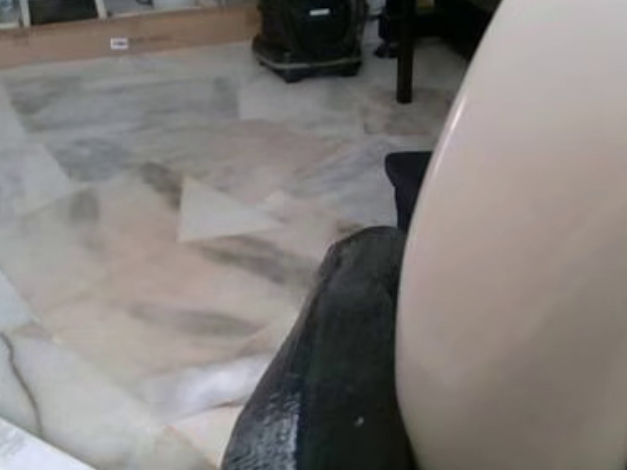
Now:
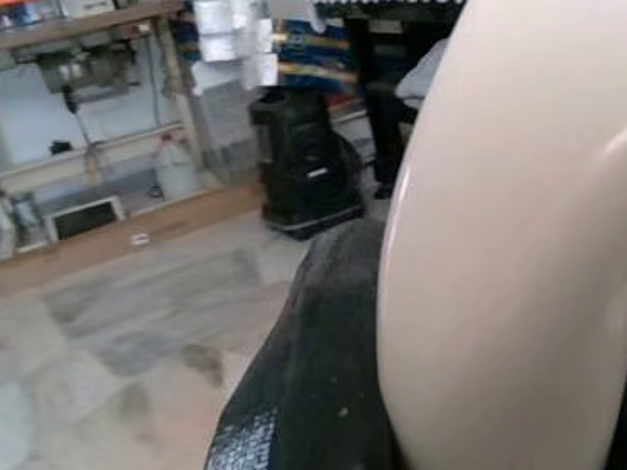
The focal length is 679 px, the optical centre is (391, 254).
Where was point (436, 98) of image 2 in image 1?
moved
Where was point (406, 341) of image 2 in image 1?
moved
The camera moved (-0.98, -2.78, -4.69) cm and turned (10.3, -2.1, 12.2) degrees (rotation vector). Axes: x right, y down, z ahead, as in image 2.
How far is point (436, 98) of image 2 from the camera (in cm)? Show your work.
Match in image 1: it moved, so can't triangulate
Depth ≈ 6.6 cm
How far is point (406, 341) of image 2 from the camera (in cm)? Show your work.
Match in image 1: it moved, so can't triangulate
Depth ≈ 5.8 cm
